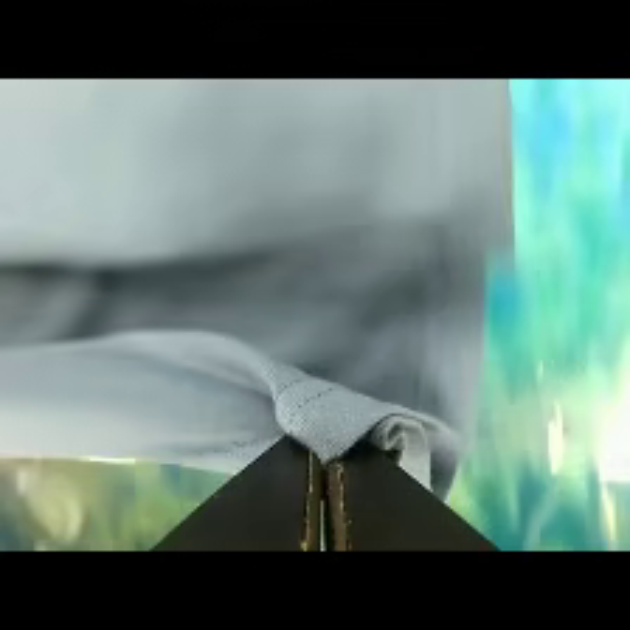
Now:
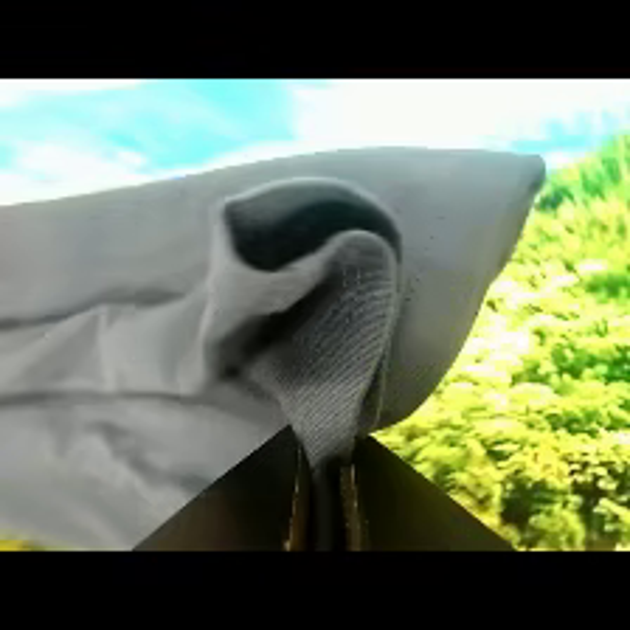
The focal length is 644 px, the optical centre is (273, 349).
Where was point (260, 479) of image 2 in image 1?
on the gripper
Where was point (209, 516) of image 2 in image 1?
on the gripper
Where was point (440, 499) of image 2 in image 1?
on the gripper
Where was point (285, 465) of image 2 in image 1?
on the gripper
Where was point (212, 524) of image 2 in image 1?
on the gripper
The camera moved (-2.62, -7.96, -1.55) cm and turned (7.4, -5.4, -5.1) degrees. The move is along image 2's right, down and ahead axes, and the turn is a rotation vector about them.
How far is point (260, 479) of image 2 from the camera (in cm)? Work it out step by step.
Match in image 1: it moves with the camera, so can't triangulate
Depth ≈ 13.0 cm
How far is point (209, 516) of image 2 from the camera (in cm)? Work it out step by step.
Match in image 1: it moves with the camera, so can't triangulate
Depth ≈ 11.3 cm
